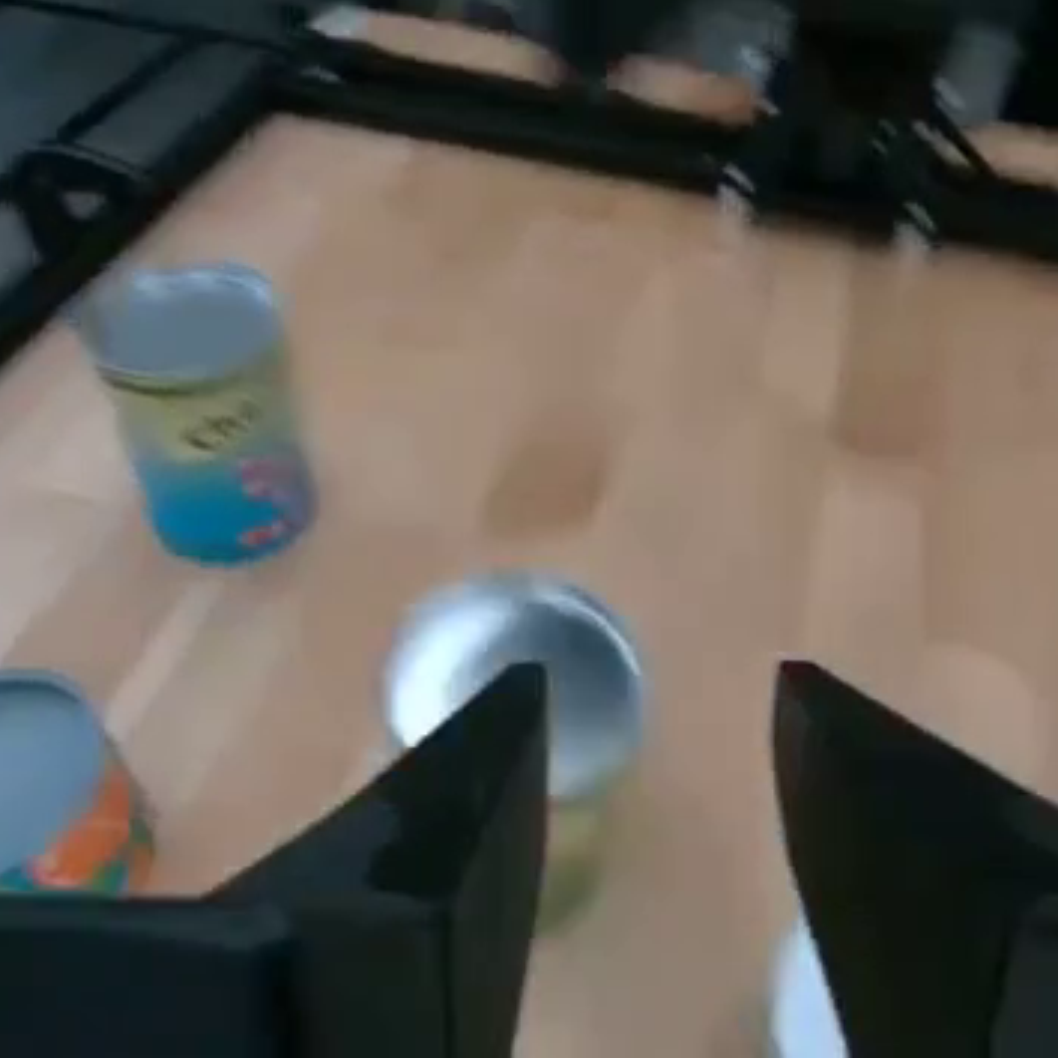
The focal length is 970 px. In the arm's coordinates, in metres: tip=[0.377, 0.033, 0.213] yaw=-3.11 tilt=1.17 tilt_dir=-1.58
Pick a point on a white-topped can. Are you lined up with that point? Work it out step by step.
White-topped can: pixel (578, 659)
Where the gripper would land if lowered vertically: below the picture
Offset right in the picture ≈ 0.003 m
Offset up in the picture ≈ 0.091 m
Picture right, in the arm's axes = (cos(yaw), sin(yaw)) = (cos(-3.11), sin(-3.11)) = (-1.000, -0.032)
Picture up, in the arm's axes = (-sin(yaw), cos(yaw)) = (0.032, -1.000)
Move = offset right * picture right + offset up * picture up = 0.003 * (-1.000, -0.032) + 0.091 * (0.032, -1.000) = (0.000, -0.091) m
New position = tip + move = (0.377, 0.033) + (0.000, -0.091) = (0.377, -0.058) m
Length of the move = sqrt(0.000^2 + (-0.091)^2) = 0.091 m
Lined up (within 0.02 m)? 0.091 >= 0.02, so no
